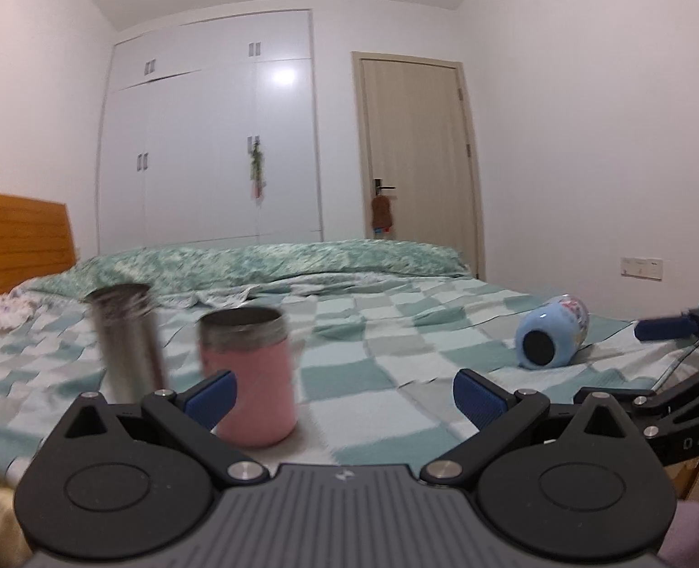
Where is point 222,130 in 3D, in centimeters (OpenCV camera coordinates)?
(-92.4, -112.1, 218.6)

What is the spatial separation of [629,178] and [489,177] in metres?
1.328

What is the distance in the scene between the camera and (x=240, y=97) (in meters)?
2.175

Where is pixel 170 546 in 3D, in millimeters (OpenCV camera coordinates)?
(-30, 43, 38)

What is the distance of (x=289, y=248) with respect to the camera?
3.976 ft

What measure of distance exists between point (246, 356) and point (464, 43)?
3.187 m

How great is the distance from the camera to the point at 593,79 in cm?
118.0

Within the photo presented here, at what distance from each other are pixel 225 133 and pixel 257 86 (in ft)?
1.457

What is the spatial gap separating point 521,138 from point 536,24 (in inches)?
32.92

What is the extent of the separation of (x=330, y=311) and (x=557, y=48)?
1986 millimetres

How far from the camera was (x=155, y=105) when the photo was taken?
2.074 m

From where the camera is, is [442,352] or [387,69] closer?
[442,352]

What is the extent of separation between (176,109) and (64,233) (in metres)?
1.239

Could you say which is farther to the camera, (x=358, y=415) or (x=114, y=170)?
(x=114, y=170)

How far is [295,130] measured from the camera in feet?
7.437

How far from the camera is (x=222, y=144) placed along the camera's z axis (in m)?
2.197

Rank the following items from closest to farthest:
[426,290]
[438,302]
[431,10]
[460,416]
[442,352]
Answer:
[460,416] < [442,352] < [438,302] < [426,290] < [431,10]

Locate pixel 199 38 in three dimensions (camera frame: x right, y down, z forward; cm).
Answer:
(-122.7, -201.7, 205.3)

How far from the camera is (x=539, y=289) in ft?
6.460

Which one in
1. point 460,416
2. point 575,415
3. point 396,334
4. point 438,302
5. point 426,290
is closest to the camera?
point 575,415

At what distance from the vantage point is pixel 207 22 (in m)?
2.041

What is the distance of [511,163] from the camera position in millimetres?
2094

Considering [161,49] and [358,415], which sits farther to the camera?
[161,49]
